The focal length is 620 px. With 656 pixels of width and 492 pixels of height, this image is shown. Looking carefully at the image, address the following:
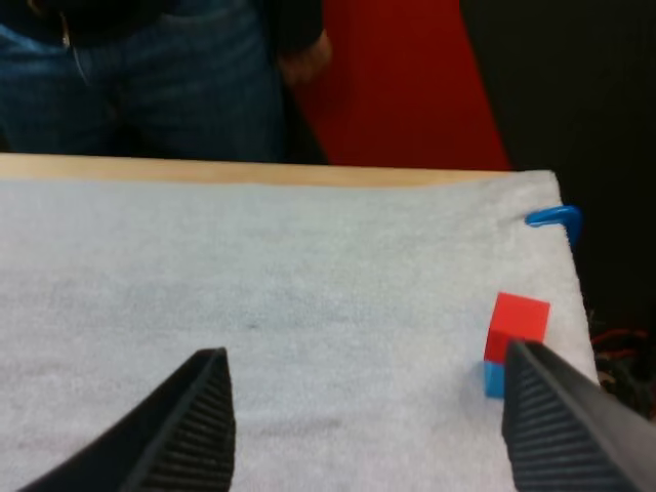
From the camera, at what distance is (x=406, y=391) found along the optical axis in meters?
0.51

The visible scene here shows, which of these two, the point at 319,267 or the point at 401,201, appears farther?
the point at 401,201

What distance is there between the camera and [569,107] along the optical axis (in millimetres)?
908

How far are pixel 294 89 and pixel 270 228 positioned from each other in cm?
35.7

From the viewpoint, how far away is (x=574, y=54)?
850 mm

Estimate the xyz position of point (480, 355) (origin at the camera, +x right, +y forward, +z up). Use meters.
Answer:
(0.123, 0.533, -0.085)

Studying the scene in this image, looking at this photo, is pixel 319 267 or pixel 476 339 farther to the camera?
pixel 319 267

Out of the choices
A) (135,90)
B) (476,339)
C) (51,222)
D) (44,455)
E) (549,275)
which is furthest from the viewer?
(135,90)

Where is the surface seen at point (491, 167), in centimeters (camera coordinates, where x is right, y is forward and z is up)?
(24.8, 99.4, 14.0)

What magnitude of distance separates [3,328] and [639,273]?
1.03 m

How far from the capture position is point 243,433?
0.49 metres

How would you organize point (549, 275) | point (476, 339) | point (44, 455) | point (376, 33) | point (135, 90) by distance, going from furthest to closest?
point (376, 33) > point (135, 90) > point (549, 275) > point (476, 339) > point (44, 455)

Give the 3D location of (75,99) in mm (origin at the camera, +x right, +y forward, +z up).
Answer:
(-316, 765, 189)

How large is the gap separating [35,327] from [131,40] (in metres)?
0.34

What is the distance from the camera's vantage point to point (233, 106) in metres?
0.79

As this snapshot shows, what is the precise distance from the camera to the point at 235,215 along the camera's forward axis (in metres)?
0.66

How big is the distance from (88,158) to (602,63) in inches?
26.69

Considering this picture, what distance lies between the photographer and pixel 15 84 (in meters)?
0.75

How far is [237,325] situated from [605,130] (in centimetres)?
65.8

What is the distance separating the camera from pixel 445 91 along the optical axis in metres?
0.91

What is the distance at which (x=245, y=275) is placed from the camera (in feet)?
1.98

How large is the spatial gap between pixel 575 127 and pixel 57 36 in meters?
0.70

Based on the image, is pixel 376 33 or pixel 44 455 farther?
pixel 376 33
